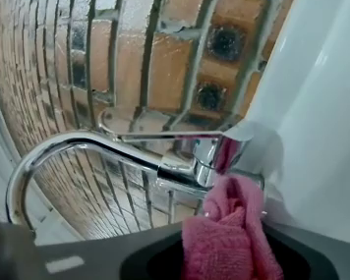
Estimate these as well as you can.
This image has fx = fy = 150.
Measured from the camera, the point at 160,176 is 0.150 m away.
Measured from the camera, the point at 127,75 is 0.212 m away.
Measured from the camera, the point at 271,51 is 0.117 m away.
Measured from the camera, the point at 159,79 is 0.193 m away.
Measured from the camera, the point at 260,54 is 0.124 m away.
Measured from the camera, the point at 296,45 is 0.084 m away.
